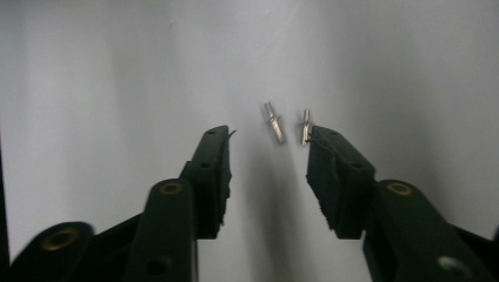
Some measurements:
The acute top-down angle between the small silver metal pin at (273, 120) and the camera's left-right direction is 68°.
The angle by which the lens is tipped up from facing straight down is 9°.
